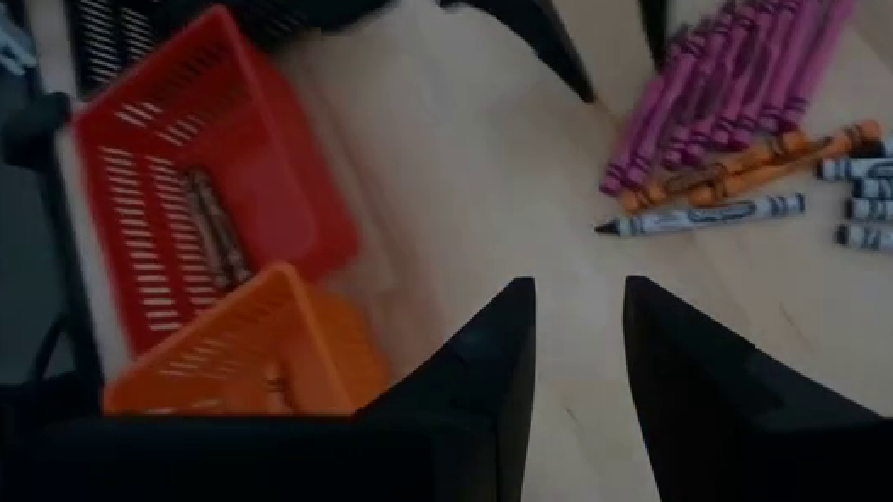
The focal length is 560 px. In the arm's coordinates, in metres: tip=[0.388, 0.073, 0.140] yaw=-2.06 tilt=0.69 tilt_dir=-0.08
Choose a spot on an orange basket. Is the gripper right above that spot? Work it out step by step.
Orange basket: pixel (284, 331)
Where the gripper would land: (655, 324)
Error right in the picture ≈ -0.183 m
Error up in the picture ≈ -0.003 m
Picture right, in the arm's axes = (cos(yaw), sin(yaw)) = (cos(-2.06), sin(-2.06)) = (-0.470, -0.883)
Picture up, in the arm's axes = (-sin(yaw), cos(yaw)) = (0.883, -0.470)
Move = error right × picture right + error up × picture up = -0.183 × (-0.470, -0.883) + (-0.003) × (0.883, -0.470) = (0.083, 0.163) m
Goal = tip + move = (0.388, 0.073) + (0.083, 0.163) = (0.471, 0.236) m
Distance to move = √(0.083² + 0.163²) = 0.183 m
Lined up (within 0.02 m)? 0.183 ≥ 0.02, so no
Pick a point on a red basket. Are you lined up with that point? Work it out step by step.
Red basket: pixel (202, 111)
Where the gripper would land: (655, 324)
Error right in the picture ≈ -0.255 m
Error up in the picture ≈ 0.126 m
Picture right, in the arm's axes = (cos(yaw), sin(yaw)) = (cos(-2.06), sin(-2.06)) = (-0.470, -0.883)
Picture up, in the arm's axes = (-sin(yaw), cos(yaw)) = (0.883, -0.470)
Move = error right × picture right + error up × picture up = -0.255 × (-0.470, -0.883) + 0.126 × (0.883, -0.470) = (0.231, 0.166) m
Goal = tip + move = (0.388, 0.073) + (0.231, 0.166) = (0.619, 0.239) m
Distance to move = √(0.231² + 0.166²) = 0.284 m
Lined up (within 0.02 m)? 0.284 ≥ 0.02, so no
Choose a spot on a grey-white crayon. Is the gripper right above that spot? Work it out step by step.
Grey-white crayon: pixel (764, 207)
Where the gripper would land: (655, 324)
Error right in the picture ≈ 0.050 m
Error up in the picture ≈ 0.049 m
Picture right, in the arm's axes = (cos(yaw), sin(yaw)) = (cos(-2.06), sin(-2.06)) = (-0.470, -0.883)
Picture up, in the arm's axes = (-sin(yaw), cos(yaw)) = (0.883, -0.470)
Move = error right × picture right + error up × picture up = 0.050 × (-0.470, -0.883) + 0.049 × (0.883, -0.470) = (0.020, -0.067) m
Goal = tip + move = (0.388, 0.073) + (0.020, -0.067) = (0.408, 0.006) m
Distance to move = √(0.020² + (-0.067)²) = 0.070 m
Lined up (within 0.02 m)? 0.070 ≥ 0.02, so no
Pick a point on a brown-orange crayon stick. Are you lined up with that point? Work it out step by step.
Brown-orange crayon stick: pixel (858, 134)
Where the gripper would land: (655, 324)
Error right in the picture ≈ 0.090 m
Error up in the picture ≈ 0.078 m
Picture right, in the arm's axes = (cos(yaw), sin(yaw)) = (cos(-2.06), sin(-2.06)) = (-0.470, -0.883)
Picture up, in the arm's axes = (-sin(yaw), cos(yaw)) = (0.883, -0.470)
Move = error right × picture right + error up × picture up = 0.090 × (-0.470, -0.883) + 0.078 × (0.883, -0.470) = (0.027, -0.116) m
Goal = tip + move = (0.388, 0.073) + (0.027, -0.116) = (0.415, -0.043) m
Distance to move = √(0.027² + (-0.116)²) = 0.119 m
Lined up (within 0.02 m)? 0.119 ≥ 0.02, so no
